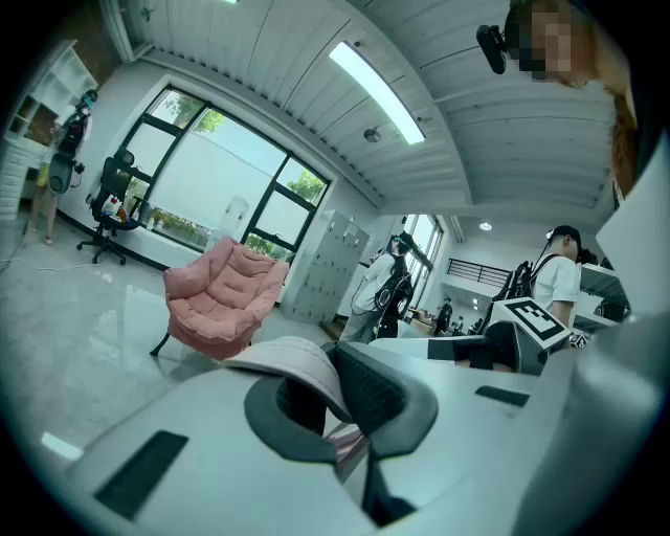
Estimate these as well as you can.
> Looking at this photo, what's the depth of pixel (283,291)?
2.64 m
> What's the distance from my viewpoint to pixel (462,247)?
6.02 m
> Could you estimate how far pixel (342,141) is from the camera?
2.20 m
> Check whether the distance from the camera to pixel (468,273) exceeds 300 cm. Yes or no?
yes
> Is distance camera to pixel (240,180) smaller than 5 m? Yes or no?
yes
